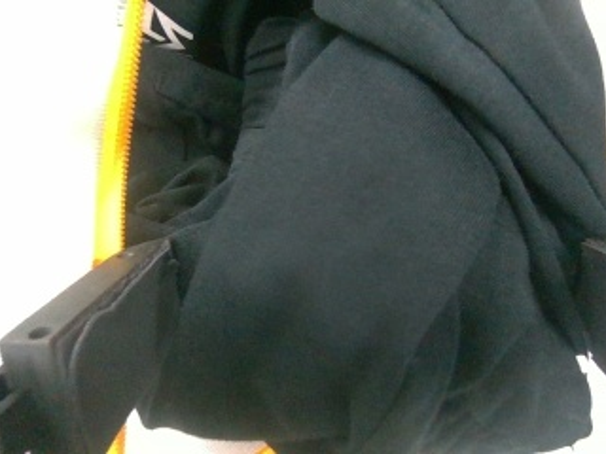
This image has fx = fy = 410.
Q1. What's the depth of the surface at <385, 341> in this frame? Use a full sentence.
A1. The distance between the lens and the surface at <385, 341> is 6.8 centimetres.

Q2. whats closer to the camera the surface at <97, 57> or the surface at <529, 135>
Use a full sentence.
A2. Comparing the surface at <97, 57> and the surface at <529, 135>, the smaller distance from the camera belongs to the surface at <529, 135>.

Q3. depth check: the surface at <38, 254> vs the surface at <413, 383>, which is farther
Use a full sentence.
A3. Between the surface at <38, 254> and the surface at <413, 383>, the greater distance from the camera belongs to the surface at <38, 254>.

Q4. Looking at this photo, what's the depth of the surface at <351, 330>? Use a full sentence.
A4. The distance from the camera to the surface at <351, 330> is 6.9 centimetres.

